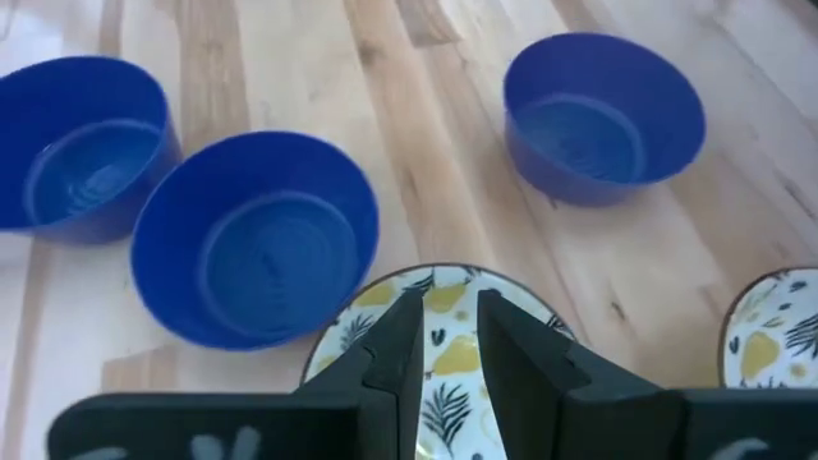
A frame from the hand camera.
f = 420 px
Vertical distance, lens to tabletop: 8.7 inches
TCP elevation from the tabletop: 4.5 inches
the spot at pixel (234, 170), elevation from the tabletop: 0.8 inches
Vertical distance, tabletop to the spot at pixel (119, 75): 1.4 inches
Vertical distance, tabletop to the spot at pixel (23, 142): 0.6 inches
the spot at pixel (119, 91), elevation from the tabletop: 1.0 inches
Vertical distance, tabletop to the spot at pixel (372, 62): 0.0 inches
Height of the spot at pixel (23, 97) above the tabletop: 1.3 inches
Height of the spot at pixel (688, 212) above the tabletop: 0.0 inches
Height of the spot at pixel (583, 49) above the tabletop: 1.4 inches
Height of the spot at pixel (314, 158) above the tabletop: 1.2 inches
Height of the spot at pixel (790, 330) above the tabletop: 0.8 inches
